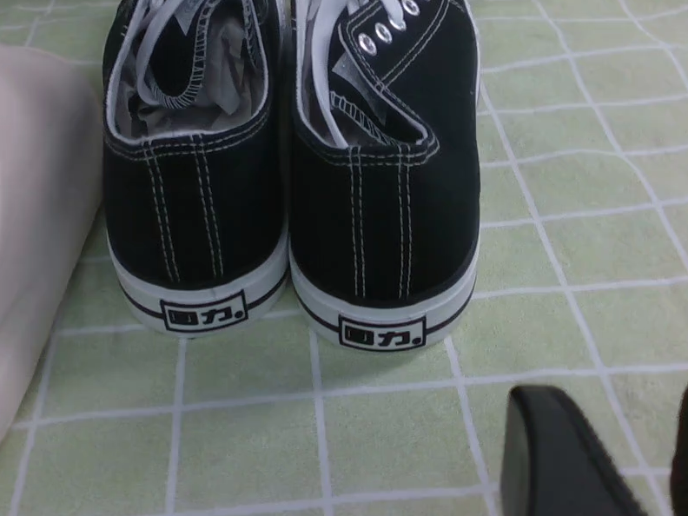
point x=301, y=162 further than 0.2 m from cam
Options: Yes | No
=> Yes
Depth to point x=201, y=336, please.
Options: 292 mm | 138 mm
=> 292 mm
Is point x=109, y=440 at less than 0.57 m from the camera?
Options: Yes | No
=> Yes
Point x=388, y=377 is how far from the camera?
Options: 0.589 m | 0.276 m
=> 0.276 m
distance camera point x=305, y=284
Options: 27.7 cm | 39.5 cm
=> 27.7 cm
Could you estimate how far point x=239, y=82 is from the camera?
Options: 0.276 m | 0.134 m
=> 0.276 m
